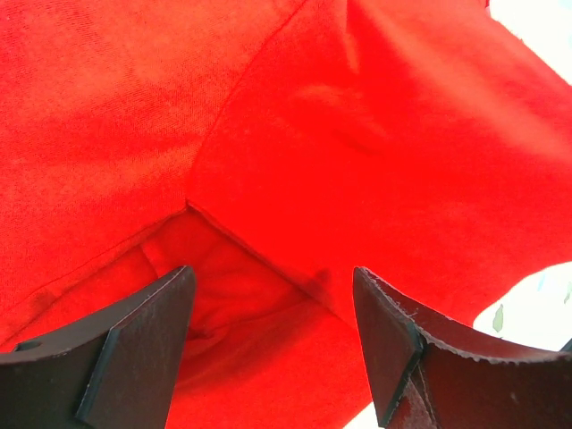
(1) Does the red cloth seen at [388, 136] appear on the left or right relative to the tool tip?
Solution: right
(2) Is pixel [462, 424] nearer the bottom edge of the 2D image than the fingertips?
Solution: yes
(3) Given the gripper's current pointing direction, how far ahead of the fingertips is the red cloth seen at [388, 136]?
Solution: roughly 62mm
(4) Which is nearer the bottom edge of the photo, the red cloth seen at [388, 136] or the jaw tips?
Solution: the jaw tips
